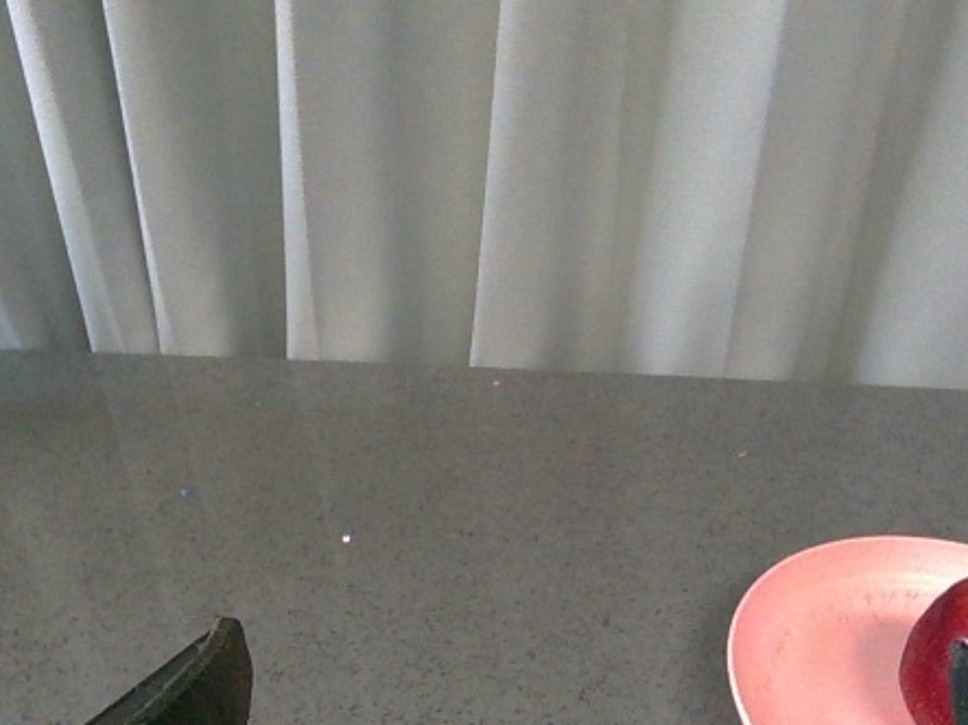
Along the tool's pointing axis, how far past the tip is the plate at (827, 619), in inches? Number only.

11.2

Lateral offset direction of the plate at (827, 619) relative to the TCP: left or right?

right

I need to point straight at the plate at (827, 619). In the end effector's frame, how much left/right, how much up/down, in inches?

right 6.2, down 9.0

